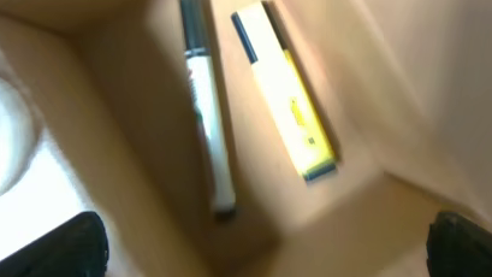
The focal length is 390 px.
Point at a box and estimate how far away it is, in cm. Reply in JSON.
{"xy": [66, 5], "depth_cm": 20.1}
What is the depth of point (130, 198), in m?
0.20
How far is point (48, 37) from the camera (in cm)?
21.4
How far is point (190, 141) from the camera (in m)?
0.25
